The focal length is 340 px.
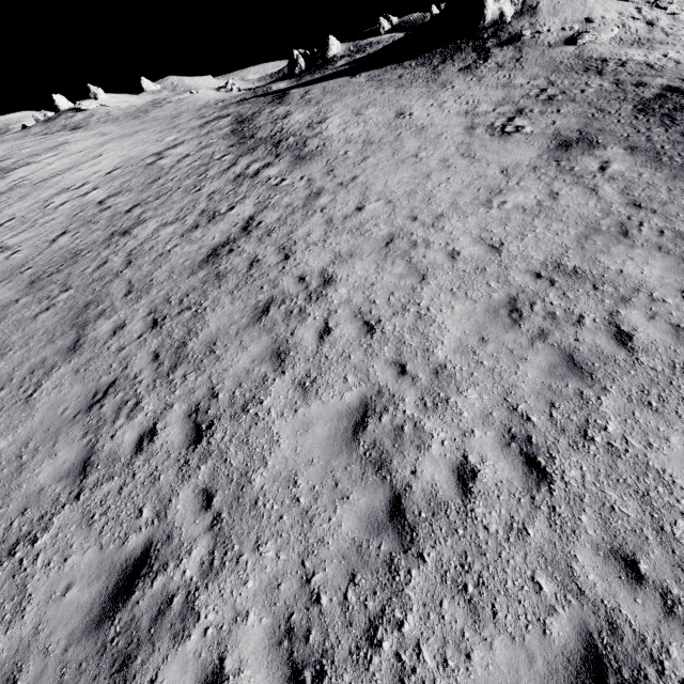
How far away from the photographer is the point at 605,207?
9336 millimetres

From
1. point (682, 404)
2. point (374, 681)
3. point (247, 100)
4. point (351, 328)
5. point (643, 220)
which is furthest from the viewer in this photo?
point (247, 100)

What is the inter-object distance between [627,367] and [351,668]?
6.21 meters

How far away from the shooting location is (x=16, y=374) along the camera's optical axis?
8648 mm

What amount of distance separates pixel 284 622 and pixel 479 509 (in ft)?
9.63

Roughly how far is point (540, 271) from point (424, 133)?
10790 millimetres

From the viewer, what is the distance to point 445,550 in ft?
14.8

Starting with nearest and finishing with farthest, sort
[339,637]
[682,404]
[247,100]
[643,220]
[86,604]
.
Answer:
[339,637] → [86,604] → [682,404] → [643,220] → [247,100]

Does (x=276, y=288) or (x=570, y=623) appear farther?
(x=276, y=288)

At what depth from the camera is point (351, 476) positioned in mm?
5457

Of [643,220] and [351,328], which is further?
[643,220]

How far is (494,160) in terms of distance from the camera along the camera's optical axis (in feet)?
40.7

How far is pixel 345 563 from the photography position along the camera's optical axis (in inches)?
181

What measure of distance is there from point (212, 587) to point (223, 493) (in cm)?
128

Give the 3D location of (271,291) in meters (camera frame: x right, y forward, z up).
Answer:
(-1.90, 9.27, 1.38)

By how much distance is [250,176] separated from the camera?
1534cm

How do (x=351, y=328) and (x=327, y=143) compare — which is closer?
(x=351, y=328)

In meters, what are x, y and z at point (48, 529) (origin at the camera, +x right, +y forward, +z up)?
(-4.83, 5.63, -3.09)

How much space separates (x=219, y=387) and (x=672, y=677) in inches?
292

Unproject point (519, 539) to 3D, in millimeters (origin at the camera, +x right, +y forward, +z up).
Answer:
(2329, 4477, -2581)

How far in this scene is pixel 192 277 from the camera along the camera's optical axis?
10.4m

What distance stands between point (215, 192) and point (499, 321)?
13016 mm

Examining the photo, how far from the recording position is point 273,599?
4477mm
